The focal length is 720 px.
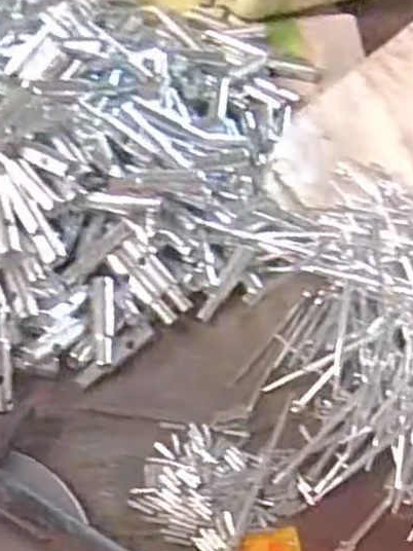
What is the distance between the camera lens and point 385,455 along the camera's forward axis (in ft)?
1.13

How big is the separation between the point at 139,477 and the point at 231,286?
12.8 centimetres

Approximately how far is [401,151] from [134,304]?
0.798 feet

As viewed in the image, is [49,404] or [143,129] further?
[143,129]

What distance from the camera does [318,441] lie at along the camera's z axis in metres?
0.35

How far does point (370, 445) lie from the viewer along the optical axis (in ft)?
1.14

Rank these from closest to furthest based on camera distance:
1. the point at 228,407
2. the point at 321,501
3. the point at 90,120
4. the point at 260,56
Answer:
1. the point at 321,501
2. the point at 228,407
3. the point at 90,120
4. the point at 260,56

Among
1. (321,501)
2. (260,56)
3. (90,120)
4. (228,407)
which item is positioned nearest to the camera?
(321,501)

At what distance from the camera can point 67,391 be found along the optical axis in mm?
364

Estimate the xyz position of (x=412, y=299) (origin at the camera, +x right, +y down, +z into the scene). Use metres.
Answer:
(0.103, 0.012, 0.362)

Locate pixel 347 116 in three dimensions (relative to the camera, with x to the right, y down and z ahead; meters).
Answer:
(0.104, -0.116, 0.544)

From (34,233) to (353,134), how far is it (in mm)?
262

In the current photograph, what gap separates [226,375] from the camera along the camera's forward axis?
0.39 meters

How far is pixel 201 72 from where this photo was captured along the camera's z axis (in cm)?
51.8

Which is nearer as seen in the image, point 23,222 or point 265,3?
point 23,222

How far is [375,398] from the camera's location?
355 mm

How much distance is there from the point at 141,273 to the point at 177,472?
4.54 inches

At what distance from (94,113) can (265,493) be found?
234mm

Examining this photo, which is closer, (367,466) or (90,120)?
(367,466)

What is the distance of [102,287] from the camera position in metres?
0.39

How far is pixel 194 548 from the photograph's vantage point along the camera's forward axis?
0.32 meters

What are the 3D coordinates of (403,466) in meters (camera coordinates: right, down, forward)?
(0.095, 0.092, 0.342)

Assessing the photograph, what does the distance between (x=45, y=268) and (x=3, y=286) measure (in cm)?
2.3
